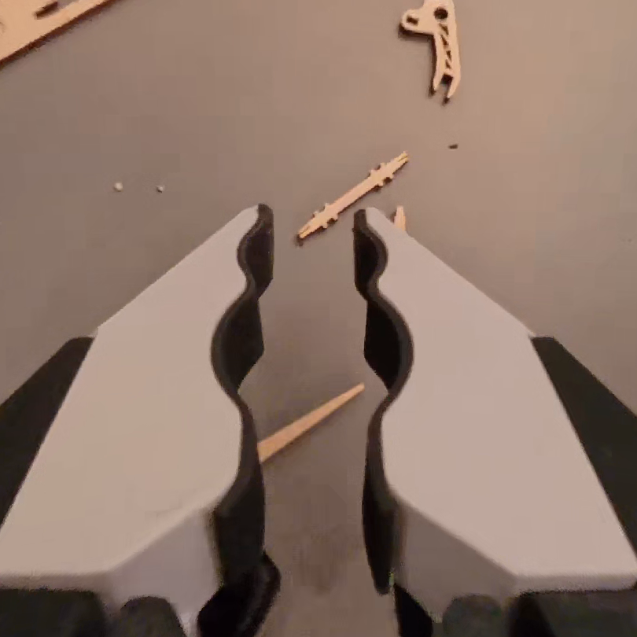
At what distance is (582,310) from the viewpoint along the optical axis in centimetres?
19.5

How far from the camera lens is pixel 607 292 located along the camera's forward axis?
0.642 feet

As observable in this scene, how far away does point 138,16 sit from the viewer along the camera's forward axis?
0.19 meters

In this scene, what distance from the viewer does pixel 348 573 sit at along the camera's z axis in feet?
0.61

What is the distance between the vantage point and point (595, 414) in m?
0.08

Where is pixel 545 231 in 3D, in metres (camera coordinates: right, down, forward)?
(0.071, -0.028, 0.196)

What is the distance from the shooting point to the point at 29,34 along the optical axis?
18.7 cm

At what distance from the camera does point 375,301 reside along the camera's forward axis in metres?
0.10

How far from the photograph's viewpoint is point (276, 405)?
0.19 metres

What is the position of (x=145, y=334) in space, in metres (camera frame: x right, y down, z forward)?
(-0.026, 0.002, 0.095)

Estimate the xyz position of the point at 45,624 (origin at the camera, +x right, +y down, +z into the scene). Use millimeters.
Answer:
(-25, 28, 61)

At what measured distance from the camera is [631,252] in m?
0.20

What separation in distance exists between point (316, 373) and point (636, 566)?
0.13 m
